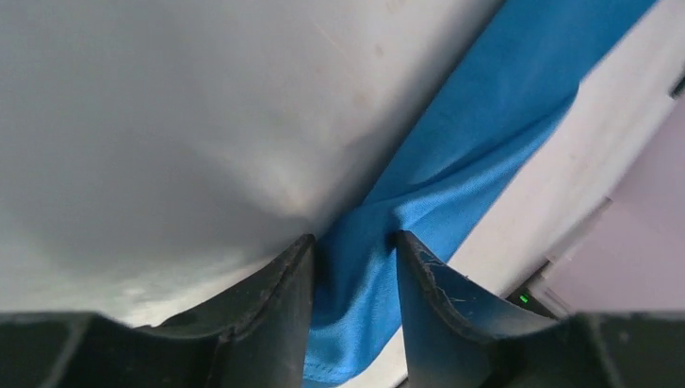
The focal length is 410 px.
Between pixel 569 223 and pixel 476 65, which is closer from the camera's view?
pixel 476 65

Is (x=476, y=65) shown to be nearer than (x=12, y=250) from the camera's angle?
No

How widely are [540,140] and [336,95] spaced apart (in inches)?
4.17

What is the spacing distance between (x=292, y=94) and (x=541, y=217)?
39.2 cm

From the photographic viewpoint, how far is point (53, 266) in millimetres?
86

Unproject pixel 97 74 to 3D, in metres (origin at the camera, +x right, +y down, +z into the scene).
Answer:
(-0.042, -0.020, 0.069)

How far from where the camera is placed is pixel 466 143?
146 millimetres

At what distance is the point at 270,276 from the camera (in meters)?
0.097

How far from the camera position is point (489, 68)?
137mm

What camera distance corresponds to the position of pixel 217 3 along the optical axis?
7.5cm

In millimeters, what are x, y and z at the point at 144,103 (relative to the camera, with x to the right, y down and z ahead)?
(-38, -17, 78)

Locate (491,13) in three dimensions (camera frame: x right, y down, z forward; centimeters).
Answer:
(5.0, -6.1, 13.3)

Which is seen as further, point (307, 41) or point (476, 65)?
point (476, 65)

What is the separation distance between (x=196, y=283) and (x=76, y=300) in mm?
31

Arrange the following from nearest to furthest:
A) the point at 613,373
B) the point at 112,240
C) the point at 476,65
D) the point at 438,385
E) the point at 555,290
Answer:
1. the point at 613,373
2. the point at 438,385
3. the point at 112,240
4. the point at 476,65
5. the point at 555,290

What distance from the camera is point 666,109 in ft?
1.790

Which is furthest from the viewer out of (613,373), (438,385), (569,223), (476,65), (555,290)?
(555,290)

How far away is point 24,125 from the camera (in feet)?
0.220

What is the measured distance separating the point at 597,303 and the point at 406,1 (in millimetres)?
956

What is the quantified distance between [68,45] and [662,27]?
0.370m

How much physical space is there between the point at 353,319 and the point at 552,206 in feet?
1.137

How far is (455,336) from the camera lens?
2.33 inches

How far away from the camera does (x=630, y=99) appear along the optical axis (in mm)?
360
